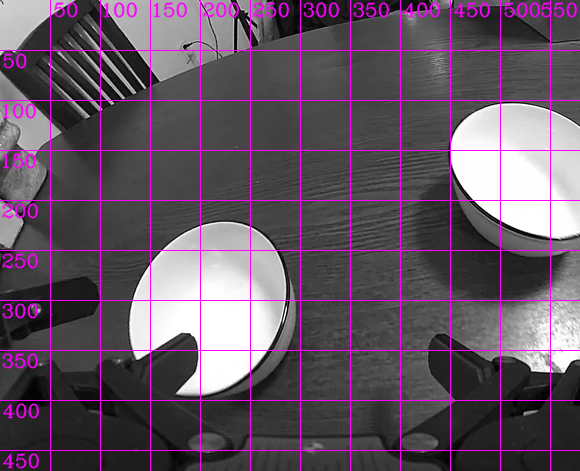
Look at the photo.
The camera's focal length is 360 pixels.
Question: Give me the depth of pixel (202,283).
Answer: 0.263 m

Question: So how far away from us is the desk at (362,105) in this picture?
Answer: 0.361 m

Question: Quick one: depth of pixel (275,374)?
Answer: 0.240 m

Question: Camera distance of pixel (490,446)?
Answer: 0.046 m

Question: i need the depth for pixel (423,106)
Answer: 0.333 m

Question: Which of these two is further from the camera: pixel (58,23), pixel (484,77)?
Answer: pixel (58,23)

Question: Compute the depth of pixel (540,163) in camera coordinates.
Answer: 0.223 m

